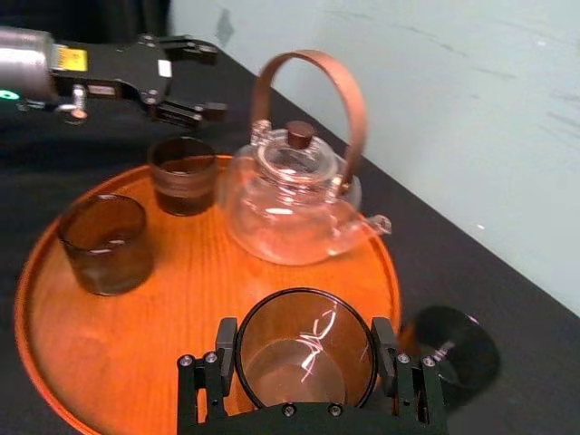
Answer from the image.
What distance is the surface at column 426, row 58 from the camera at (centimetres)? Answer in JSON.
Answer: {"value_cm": 42.9}
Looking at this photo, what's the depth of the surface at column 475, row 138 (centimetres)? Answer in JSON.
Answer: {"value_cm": 40.9}
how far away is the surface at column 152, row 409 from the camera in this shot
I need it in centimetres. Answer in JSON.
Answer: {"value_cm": 24.5}
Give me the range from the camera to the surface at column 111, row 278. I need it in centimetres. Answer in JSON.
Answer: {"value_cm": 28.8}
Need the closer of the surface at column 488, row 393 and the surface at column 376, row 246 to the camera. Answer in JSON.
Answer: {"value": "surface at column 488, row 393"}
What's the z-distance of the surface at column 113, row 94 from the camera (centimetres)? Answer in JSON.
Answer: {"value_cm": 33.2}
